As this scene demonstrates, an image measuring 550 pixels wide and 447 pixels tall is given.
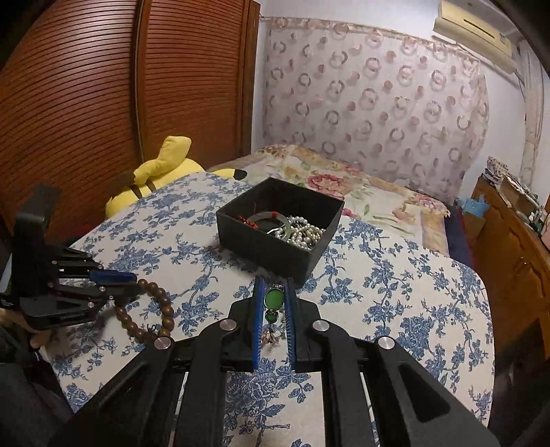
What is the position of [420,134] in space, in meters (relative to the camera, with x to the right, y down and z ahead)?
(1.344, -0.892, 1.453)

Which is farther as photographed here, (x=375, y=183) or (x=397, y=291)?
(x=375, y=183)

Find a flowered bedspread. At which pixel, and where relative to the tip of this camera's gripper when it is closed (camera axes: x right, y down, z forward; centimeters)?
(361, 192), offset (48.8, -25.8, 97.3)

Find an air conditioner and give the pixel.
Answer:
(471,24)

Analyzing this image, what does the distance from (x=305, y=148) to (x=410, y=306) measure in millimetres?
2139

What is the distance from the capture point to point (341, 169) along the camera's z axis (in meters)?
1.316

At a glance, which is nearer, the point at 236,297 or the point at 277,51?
the point at 236,297

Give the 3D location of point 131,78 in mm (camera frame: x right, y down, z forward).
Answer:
(-584, -630, 544)

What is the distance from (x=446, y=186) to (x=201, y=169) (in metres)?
2.098

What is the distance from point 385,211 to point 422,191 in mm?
1204

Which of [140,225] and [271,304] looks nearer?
[271,304]

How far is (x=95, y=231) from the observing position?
0.959 ft

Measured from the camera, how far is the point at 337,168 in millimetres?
1324

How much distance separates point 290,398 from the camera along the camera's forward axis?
14.2 centimetres

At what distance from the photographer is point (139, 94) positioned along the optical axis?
594mm

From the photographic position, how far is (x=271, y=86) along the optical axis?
1881 millimetres

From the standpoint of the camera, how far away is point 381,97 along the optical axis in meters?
1.466

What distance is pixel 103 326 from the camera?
16.7 centimetres

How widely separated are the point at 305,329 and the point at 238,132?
1432 millimetres

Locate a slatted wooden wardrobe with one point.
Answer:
[86,102]
